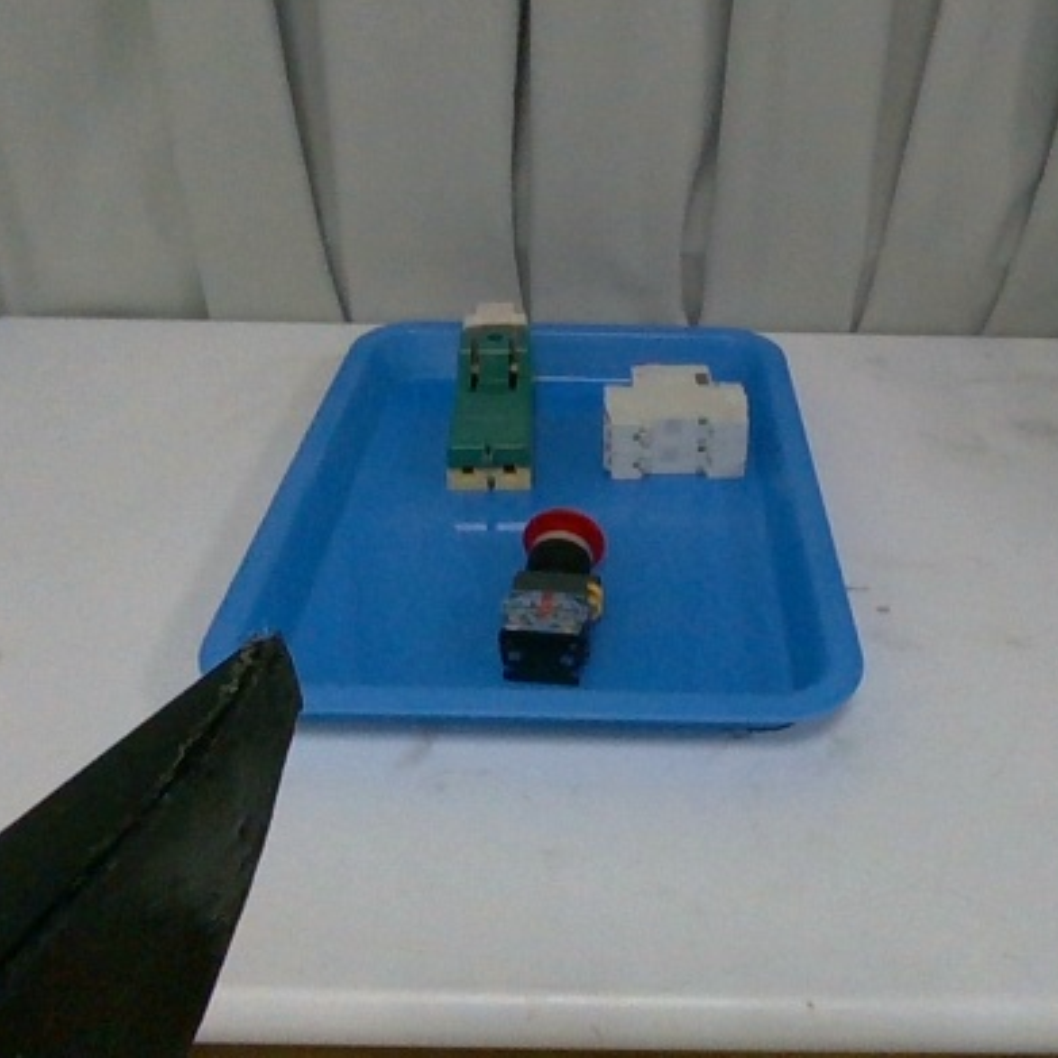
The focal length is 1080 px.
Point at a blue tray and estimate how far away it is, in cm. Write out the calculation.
Location: (380, 569)
Edge pixels: (266, 518), (829, 530)
Apparent size = √((829 − 266)² + (530 − 518)²) = 563 px
Actual size ≈ 26.1 cm
Distance = focal length × actual size ÷ apparent size = 1080 × 26.1 ÷ 563 = 50.1 cm
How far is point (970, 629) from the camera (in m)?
0.497
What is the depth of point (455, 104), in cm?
64.9
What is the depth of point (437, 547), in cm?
54.0
